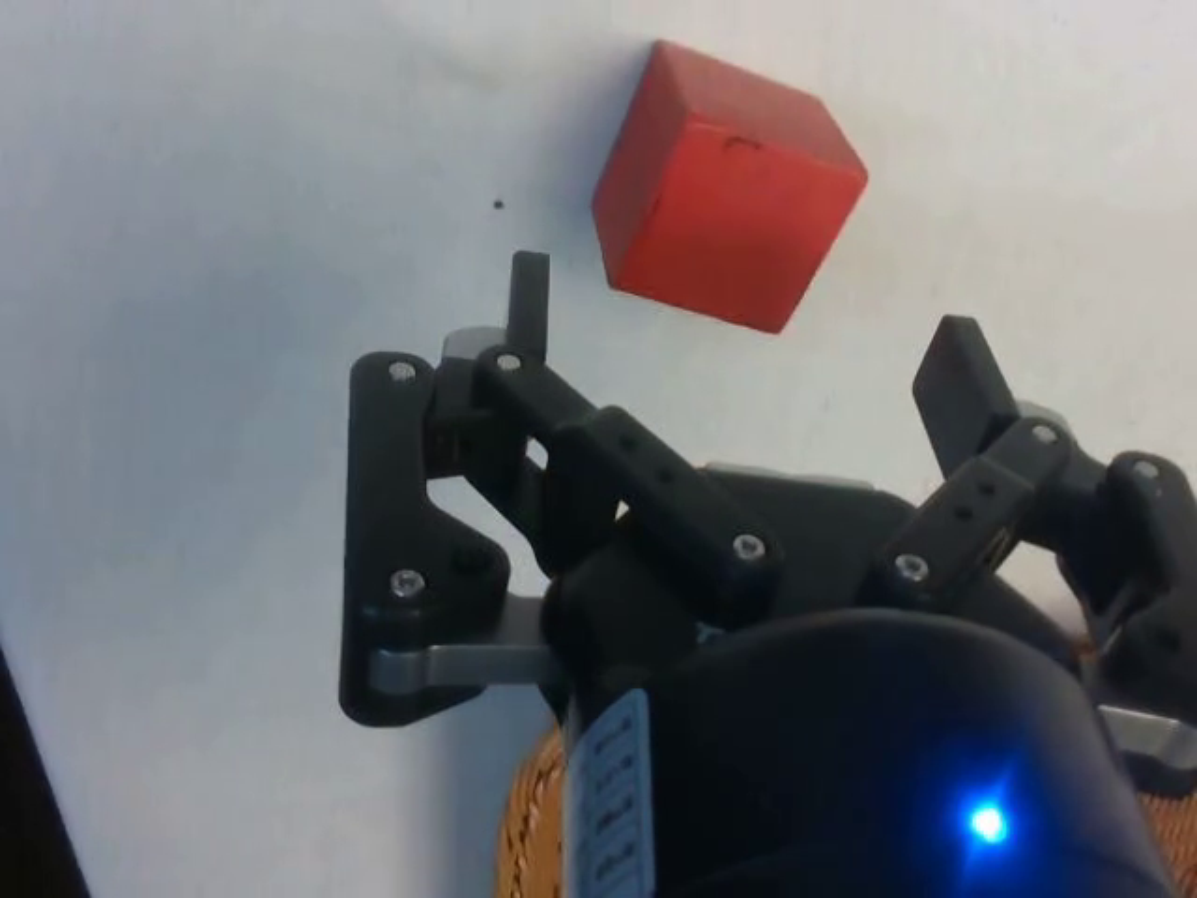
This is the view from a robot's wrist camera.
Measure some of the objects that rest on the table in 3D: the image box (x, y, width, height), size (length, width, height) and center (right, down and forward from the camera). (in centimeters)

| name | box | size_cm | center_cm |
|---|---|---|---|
| red cube | [593, 41, 275, 292] | [4.9, 4.9, 5.6] | [3.0, -7.0, 29.9] |

